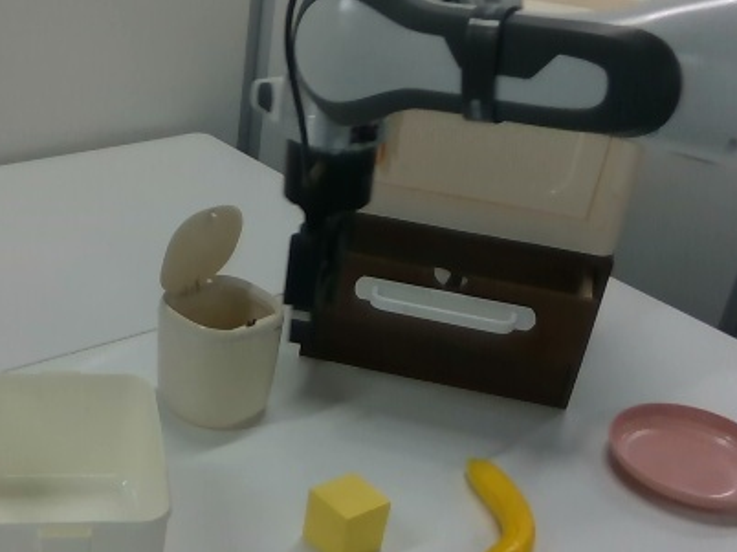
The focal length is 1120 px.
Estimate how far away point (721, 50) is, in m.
0.62
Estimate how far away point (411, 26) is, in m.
0.69
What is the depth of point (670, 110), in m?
0.63
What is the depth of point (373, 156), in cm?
89.8
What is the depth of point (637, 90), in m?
0.63
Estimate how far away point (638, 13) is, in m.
0.64
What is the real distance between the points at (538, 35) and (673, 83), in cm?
8.1
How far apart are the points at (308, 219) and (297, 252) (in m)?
0.04
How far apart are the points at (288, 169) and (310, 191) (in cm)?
2.8
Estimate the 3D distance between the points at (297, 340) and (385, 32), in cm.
31.6
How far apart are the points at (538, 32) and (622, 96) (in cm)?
6.2
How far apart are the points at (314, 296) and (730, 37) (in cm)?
37.4
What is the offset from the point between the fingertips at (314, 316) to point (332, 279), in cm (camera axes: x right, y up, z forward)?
1.9, 3.5, 2.4
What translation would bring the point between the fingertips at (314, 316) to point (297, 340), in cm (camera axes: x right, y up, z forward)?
-1.7, -2.4, -4.0
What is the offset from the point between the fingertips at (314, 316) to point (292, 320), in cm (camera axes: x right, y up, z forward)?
-2.2, -0.7, -4.9
